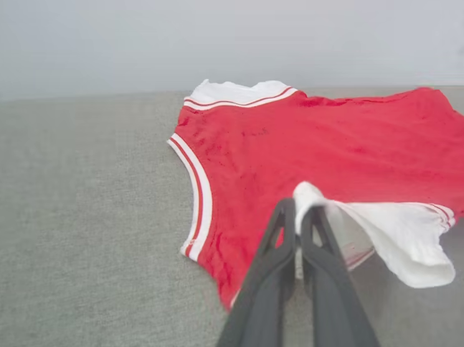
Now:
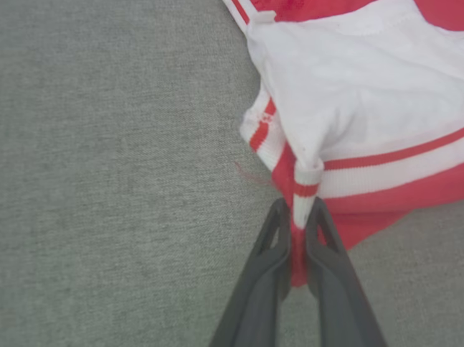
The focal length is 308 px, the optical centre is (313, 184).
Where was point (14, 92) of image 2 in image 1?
[6, 275]
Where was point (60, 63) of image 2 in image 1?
[45, 249]
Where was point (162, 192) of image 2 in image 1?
[125, 344]
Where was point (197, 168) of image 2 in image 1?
[152, 322]
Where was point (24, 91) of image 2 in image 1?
[15, 274]
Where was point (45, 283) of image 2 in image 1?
out of view
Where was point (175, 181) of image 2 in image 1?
[135, 335]
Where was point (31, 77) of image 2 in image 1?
[21, 262]
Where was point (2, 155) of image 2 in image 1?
out of view
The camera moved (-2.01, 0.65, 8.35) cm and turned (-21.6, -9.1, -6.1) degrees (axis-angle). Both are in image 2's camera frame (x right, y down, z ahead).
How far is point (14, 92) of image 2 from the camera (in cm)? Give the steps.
In image 1: (6, 275)
Lens distortion: too large to triangulate
Depth by eye ≈ 15.4 cm
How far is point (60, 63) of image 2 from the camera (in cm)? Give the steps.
In image 1: (45, 249)
Lens distortion: too large to triangulate
Depth by eye ≈ 16.4 cm
